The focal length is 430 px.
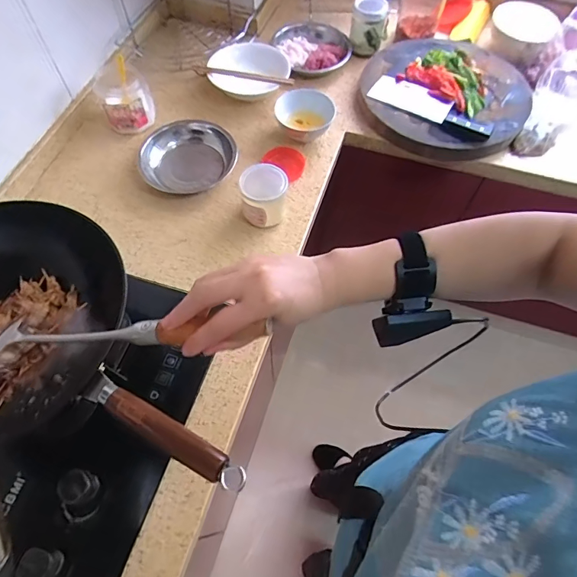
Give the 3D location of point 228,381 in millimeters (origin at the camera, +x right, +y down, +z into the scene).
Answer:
(-96, 149, 686)

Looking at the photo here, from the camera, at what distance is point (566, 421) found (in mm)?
244

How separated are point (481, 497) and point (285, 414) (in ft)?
3.759

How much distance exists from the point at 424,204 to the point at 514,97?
13.25 inches

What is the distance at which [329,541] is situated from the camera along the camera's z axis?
4.238 ft

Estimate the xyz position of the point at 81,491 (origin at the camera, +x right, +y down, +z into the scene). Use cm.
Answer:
(-26.7, 26.2, 55.0)

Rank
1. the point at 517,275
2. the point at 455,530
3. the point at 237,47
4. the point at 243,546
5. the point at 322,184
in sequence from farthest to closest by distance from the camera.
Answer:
1. the point at 243,546
2. the point at 237,47
3. the point at 322,184
4. the point at 517,275
5. the point at 455,530

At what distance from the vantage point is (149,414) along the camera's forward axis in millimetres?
464

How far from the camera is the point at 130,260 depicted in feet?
2.598

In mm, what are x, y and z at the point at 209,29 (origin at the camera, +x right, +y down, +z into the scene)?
(-218, -714, 1174)

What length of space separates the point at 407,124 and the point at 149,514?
889 millimetres

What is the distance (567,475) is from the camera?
0.226 meters

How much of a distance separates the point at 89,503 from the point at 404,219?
1.042m

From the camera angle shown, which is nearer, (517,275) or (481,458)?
(481,458)

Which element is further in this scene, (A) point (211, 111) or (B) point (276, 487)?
(B) point (276, 487)

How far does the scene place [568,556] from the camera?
0.195 meters

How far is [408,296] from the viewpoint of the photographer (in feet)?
1.297

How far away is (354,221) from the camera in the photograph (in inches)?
49.87

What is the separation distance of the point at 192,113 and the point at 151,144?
206 millimetres

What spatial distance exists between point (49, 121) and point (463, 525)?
1.014 meters

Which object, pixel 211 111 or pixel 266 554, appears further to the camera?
pixel 266 554

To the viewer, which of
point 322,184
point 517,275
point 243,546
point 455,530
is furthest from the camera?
point 243,546

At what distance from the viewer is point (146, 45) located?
1093 millimetres
